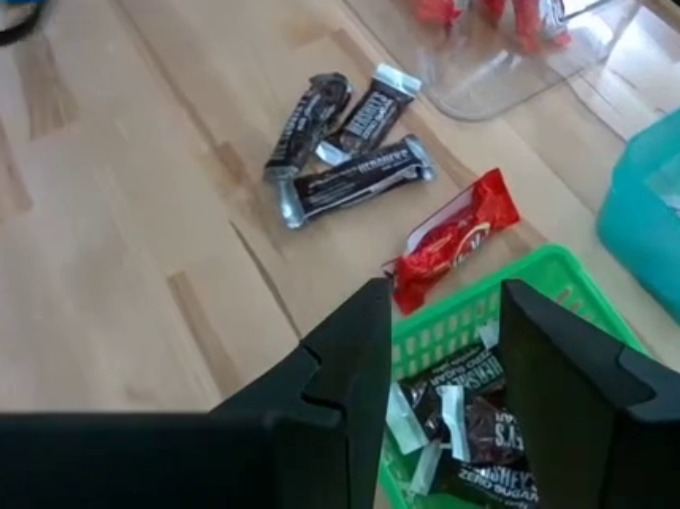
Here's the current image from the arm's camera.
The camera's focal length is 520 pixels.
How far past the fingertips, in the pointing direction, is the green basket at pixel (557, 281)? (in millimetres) 110 millimetres
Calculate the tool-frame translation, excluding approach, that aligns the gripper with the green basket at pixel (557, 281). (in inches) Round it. 2 inches to the right, then 2 inches down
